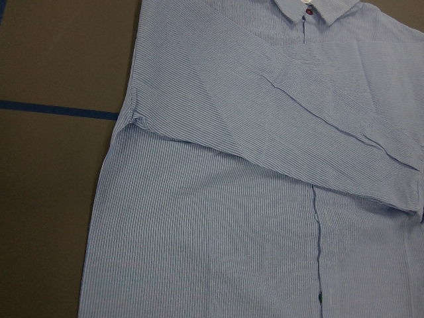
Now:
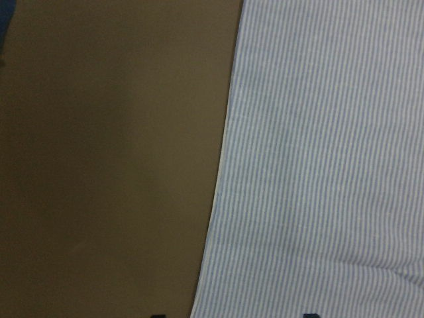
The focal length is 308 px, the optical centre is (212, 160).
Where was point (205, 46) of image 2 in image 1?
[63, 295]
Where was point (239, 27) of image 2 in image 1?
[83, 281]
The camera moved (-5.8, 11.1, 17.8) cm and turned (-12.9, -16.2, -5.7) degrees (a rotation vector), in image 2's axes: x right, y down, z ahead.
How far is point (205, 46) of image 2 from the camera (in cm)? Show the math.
Same point in image 1: (63, 295)
Lens distortion: small
Corrected for the turn = (63, 295) rotated by (12.9, 16.2, 5.7) degrees = (158, 201)
Shift in y = 201 - 46 = 155 px
Pixels from centre = 201 - 160 = 41 px
Depth = (focal length · move down - pixels from centre · move ahead) / shift = (308 · 11.1 - 41 · 17.8) / 155 = (3418.8 - 729.8) / 155 = 2689 / 155 = 17.3 cm
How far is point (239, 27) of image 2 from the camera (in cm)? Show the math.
Same point in image 1: (83, 281)
Lens distortion: small
Corrected for the turn = (83, 281) rotated by (12.9, 16.2, 5.7) degrees = (174, 193)
Shift in y = 193 - 27 = 166 px
Pixels from centre = 193 - 160 = 33 px
Depth = (focal length · move down - pixels from centre · move ahead) / shift = (308 · 11.1 - 33 · 17.8) / 166 = (3418.8 - 587.4) / 166 = 2831.4 / 166 = 17.1 cm
